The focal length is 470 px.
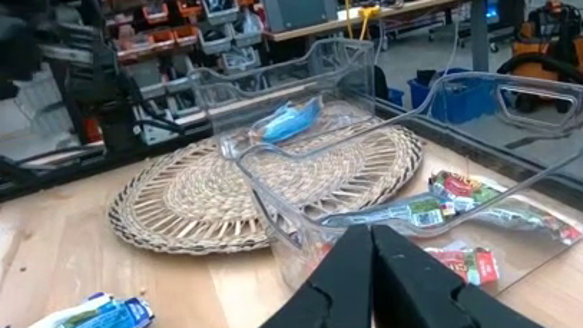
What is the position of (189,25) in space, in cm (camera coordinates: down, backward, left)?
(-69.8, -236.7, 50.5)

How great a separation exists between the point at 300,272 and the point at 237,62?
2206 mm

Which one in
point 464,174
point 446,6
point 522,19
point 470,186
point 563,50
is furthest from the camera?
point 522,19

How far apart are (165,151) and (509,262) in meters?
0.56

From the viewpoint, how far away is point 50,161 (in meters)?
0.77

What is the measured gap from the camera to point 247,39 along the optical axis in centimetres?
236.2

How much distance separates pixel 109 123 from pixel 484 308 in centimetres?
71.8

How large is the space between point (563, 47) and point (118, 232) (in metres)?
2.90

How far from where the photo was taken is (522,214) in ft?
1.16

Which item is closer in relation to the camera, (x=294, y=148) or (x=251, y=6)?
(x=294, y=148)

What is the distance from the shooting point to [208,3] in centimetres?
230.2

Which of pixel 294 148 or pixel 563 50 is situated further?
pixel 563 50

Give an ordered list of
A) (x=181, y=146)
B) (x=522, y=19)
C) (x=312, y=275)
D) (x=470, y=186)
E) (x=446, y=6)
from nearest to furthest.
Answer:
(x=312, y=275) → (x=470, y=186) → (x=181, y=146) → (x=446, y=6) → (x=522, y=19)

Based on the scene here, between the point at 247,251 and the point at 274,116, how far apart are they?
0.931 ft

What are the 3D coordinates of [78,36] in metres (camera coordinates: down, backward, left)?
(-0.133, -0.497, 0.221)

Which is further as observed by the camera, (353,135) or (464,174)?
(353,135)

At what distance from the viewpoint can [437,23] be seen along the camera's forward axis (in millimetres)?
4842

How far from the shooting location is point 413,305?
0.07 metres

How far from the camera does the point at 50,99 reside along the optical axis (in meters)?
2.85

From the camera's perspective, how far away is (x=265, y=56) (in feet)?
8.57

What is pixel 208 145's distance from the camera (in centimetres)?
70.8

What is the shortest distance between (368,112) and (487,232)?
1.207ft

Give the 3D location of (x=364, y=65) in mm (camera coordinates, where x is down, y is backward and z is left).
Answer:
(-148, -691, -111)
